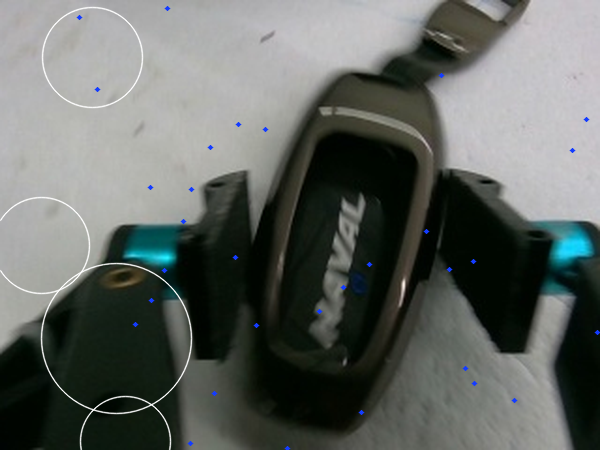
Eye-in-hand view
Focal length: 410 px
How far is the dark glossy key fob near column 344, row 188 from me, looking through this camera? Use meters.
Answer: ~0.10 m.
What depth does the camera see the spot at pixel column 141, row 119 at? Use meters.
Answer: ~0.12 m.
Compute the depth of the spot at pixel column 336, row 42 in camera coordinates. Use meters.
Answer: ~0.13 m.
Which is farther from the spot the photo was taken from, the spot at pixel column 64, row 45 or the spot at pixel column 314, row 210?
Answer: The spot at pixel column 64, row 45.
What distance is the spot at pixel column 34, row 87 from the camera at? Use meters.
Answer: ~0.13 m.
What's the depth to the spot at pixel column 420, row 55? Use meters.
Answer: ~0.13 m.
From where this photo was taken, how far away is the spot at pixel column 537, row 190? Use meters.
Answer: ~0.11 m.
